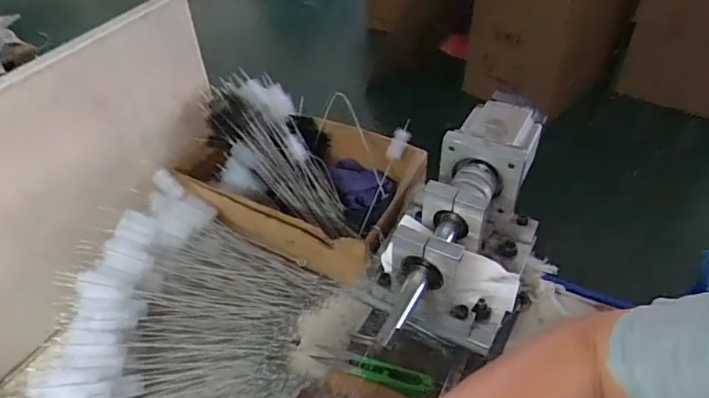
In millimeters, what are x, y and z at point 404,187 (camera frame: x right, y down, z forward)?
(59, -14, 607)

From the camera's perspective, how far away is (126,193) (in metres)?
0.613

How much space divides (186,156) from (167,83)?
95 mm

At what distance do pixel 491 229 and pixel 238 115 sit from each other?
1.151ft

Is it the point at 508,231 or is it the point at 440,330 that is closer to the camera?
the point at 440,330

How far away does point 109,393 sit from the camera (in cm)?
46.1

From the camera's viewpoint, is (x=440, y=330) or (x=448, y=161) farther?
(x=448, y=161)

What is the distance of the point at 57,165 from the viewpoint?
0.534m

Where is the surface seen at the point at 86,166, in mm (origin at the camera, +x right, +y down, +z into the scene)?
(-289, -35, 561)

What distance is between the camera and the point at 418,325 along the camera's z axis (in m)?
0.509

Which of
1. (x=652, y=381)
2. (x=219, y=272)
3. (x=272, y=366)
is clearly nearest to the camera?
(x=652, y=381)

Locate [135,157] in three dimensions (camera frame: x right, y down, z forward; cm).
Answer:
(-25.8, -4.9, 61.1)

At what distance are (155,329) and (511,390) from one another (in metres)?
0.359

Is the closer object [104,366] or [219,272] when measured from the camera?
[104,366]

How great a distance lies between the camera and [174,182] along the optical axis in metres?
0.618

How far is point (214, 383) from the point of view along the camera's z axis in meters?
0.512

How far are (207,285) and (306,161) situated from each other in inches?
7.95

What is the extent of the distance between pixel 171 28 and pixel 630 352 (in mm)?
566

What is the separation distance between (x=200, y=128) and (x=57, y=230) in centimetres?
21.6

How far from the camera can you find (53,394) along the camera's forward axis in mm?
454

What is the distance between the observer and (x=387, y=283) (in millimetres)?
503

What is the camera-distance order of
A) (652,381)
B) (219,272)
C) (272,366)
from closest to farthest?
(652,381), (272,366), (219,272)

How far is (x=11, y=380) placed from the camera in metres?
0.544
